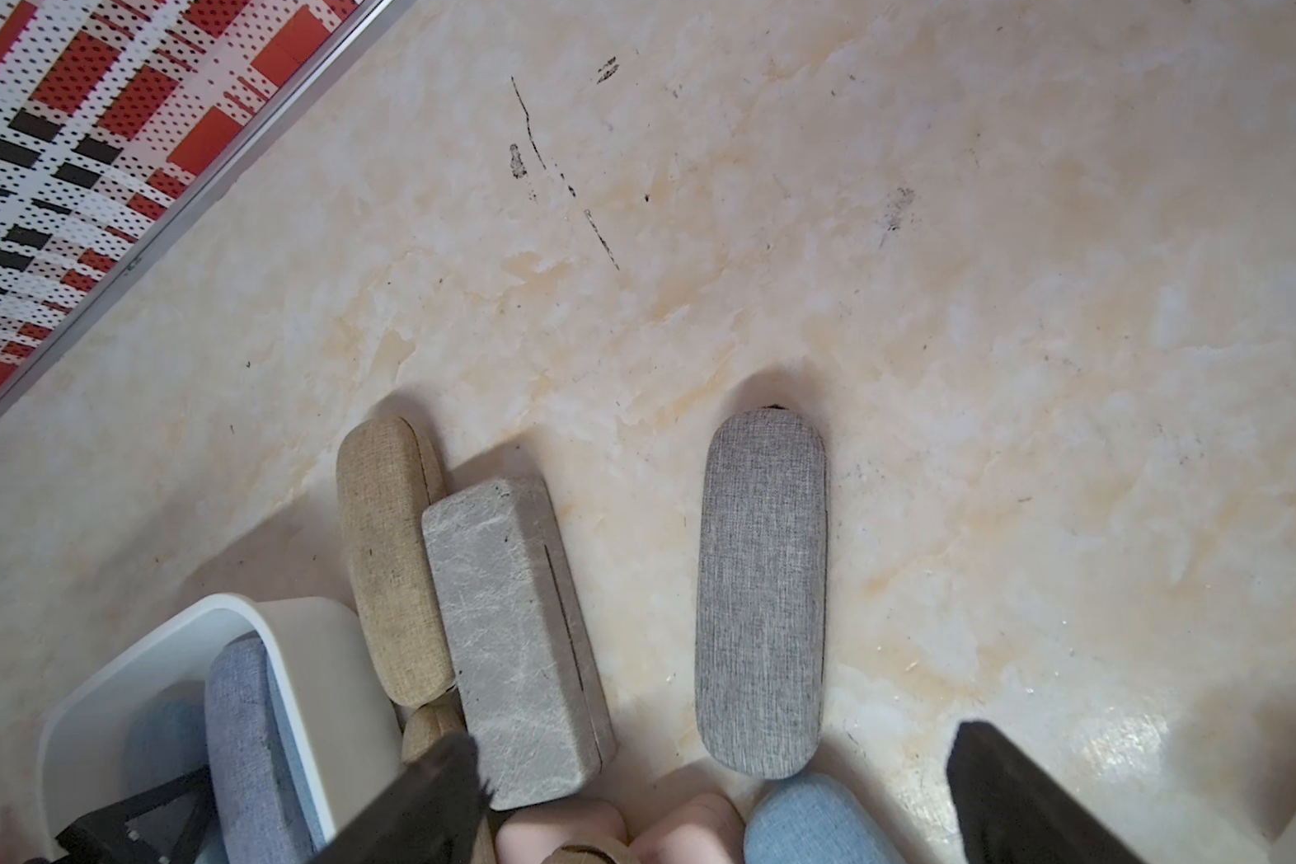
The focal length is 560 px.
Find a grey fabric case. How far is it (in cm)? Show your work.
Location: (763, 501)
Edges: (699, 590), (825, 594)
Span in pixels = sqrt((825 - 699)**2 + (594 - 590)**2) = 126 px
Actual span ~ 6.0 cm
Distance from the camera = focal length * actual span / span in pixels = 560 * 6.0 / 126 = 26.7 cm
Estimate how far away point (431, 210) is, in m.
0.375
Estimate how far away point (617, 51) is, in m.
0.335
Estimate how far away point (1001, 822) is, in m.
0.081
